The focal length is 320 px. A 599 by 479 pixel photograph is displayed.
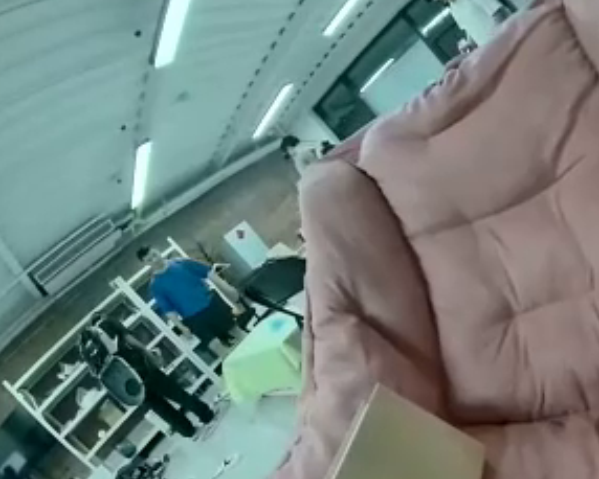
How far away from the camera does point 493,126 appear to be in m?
0.39

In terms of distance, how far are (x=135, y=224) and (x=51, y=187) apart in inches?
72.34

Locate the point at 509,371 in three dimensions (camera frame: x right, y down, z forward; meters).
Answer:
(0.280, 0.157, 0.346)

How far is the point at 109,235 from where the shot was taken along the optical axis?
169.40 inches

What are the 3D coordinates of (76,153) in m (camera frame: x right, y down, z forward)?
(-2.288, -1.020, 3.038)

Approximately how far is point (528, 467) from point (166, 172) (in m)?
5.44

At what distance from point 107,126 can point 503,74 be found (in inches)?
146.60

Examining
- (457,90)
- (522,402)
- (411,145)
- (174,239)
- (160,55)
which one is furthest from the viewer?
(174,239)

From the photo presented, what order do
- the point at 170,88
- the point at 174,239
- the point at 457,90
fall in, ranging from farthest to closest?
the point at 174,239
the point at 170,88
the point at 457,90

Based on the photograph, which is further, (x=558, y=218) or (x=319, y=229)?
(x=319, y=229)

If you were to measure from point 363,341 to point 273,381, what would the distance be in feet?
5.25

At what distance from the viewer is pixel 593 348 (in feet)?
0.93

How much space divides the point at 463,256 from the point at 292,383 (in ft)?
4.89

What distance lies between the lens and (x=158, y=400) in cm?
244.0

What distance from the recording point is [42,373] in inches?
129.51

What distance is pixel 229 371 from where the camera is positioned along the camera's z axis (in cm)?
221.1

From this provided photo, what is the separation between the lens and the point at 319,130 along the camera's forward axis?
5.82 meters

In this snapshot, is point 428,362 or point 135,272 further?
point 135,272

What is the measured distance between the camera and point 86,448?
3031 millimetres

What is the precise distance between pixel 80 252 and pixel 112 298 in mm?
790

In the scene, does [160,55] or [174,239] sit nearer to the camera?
[160,55]

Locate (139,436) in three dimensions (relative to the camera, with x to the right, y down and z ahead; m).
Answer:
(-2.139, 2.436, 3.299)

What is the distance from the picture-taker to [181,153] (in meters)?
4.87
